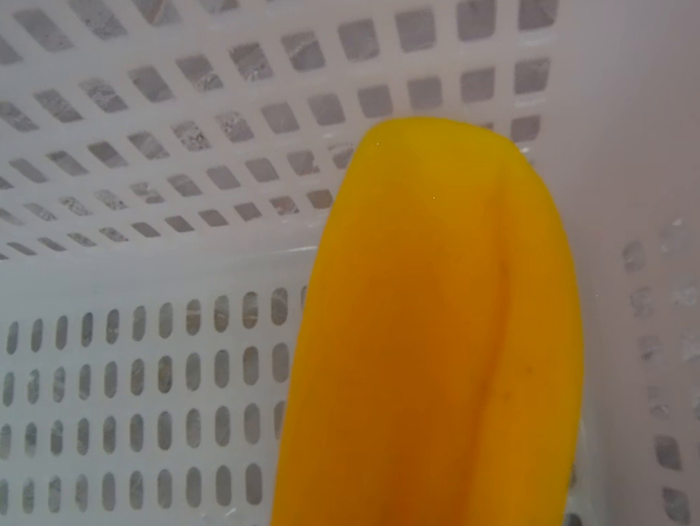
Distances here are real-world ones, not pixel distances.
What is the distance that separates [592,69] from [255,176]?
0.244 ft

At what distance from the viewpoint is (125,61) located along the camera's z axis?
89 millimetres

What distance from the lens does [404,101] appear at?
0.092 m

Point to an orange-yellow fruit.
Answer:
(424, 402)

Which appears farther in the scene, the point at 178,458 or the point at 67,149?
the point at 178,458

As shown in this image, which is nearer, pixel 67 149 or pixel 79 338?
pixel 67 149

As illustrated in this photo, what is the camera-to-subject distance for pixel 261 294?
0.148 metres

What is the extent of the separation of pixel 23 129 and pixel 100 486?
10.3 cm

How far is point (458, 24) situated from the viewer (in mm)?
78

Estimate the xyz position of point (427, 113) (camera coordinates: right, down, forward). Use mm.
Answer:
(16, -27, 94)

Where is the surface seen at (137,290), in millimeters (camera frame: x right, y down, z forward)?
(-69, 9, 159)

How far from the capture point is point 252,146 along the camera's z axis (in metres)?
0.107

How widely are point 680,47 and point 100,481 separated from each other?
180mm

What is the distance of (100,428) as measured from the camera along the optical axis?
0.153 metres

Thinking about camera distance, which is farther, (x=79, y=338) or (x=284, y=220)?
(x=79, y=338)

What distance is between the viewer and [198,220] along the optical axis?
0.437 ft

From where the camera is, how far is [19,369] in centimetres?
16.3
